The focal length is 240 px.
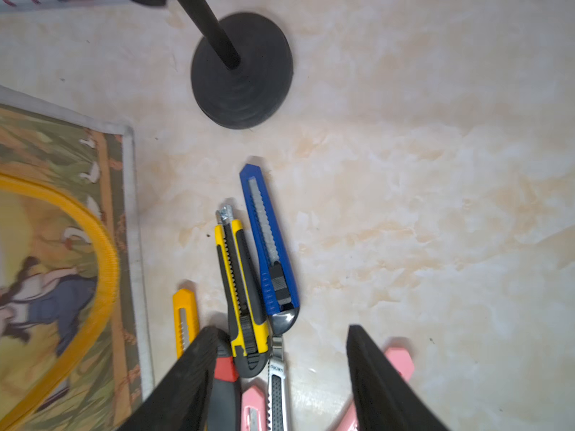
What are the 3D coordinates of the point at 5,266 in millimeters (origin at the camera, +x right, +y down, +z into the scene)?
(-200, 34, 167)

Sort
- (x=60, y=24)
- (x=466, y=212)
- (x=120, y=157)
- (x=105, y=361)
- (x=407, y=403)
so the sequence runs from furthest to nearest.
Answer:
(x=60, y=24)
(x=120, y=157)
(x=105, y=361)
(x=466, y=212)
(x=407, y=403)

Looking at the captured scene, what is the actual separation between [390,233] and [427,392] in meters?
0.13

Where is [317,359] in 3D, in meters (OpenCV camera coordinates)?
(0.029, 0.130, 0.240)

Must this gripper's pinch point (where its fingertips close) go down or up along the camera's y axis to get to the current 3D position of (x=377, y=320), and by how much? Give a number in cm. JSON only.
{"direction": "down", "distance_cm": 4.3}

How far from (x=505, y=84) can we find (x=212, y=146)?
0.918 ft

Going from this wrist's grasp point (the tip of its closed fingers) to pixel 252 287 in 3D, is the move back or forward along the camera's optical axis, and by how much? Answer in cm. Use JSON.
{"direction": "forward", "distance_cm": 14.4}

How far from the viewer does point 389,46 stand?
0.23 meters

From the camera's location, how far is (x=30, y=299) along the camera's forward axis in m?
0.18

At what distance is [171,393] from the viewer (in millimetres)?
64

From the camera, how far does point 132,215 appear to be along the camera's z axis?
283 mm

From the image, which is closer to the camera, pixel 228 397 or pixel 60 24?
pixel 228 397

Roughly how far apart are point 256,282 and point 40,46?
427mm

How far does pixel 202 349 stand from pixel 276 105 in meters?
0.22

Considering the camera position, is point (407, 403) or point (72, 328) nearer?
point (407, 403)

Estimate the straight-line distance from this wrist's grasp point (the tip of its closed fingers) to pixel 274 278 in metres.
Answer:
0.14

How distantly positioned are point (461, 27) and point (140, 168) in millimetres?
358

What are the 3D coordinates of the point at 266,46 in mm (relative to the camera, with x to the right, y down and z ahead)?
(-22, -158, 236)

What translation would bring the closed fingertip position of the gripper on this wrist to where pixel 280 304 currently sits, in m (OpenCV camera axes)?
(-0.005, 0.032, 0.138)

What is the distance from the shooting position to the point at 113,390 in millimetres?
247

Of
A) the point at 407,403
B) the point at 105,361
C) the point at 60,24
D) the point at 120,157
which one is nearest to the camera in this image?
the point at 407,403

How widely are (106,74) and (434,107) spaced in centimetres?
38.0

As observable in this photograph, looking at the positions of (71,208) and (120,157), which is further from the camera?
(120,157)

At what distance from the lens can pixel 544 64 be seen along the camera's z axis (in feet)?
0.67

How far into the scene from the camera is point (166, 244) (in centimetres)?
27.5

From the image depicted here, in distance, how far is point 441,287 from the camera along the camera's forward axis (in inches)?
8.61

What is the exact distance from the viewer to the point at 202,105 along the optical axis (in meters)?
0.25
